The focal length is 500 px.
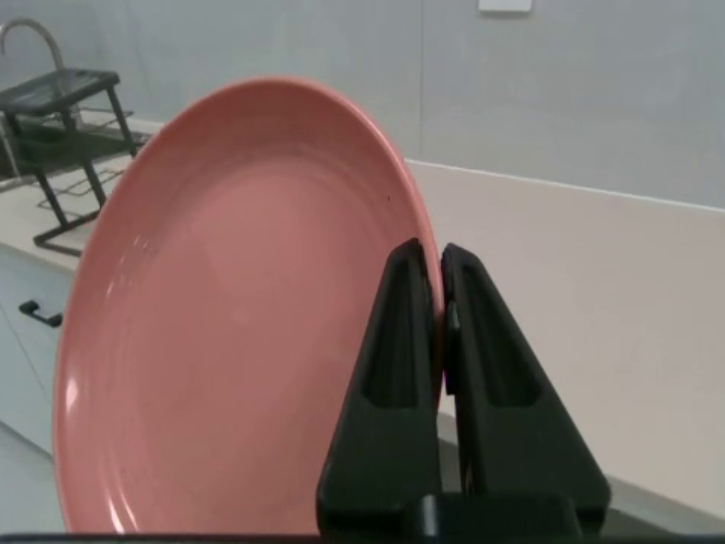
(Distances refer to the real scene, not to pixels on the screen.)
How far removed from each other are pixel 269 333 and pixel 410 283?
0.073 metres

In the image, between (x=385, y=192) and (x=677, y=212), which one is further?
(x=677, y=212)

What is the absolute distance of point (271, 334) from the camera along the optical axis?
162 mm

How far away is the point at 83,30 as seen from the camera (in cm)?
134.4

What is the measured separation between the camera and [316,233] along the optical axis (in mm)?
156

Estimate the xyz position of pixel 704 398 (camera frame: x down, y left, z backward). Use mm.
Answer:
(121, -328, -446)

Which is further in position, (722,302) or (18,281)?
(18,281)

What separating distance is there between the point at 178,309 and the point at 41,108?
638 mm

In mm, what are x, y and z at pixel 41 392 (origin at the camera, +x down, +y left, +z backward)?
(242, 642, -1037)

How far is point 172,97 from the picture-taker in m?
1.288

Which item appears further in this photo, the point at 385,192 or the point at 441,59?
the point at 441,59

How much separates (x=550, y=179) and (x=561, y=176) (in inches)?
0.75

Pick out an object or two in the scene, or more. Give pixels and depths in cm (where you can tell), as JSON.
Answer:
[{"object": "pink plate", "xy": [222, 318], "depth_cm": 17.3}, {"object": "black wire rack", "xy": [70, 129]}]

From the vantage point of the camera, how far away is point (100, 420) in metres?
0.184

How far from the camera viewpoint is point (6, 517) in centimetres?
123.2

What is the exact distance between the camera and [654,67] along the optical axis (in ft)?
2.190

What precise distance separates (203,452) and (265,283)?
2.35 inches

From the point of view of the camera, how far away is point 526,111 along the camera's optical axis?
0.799 metres
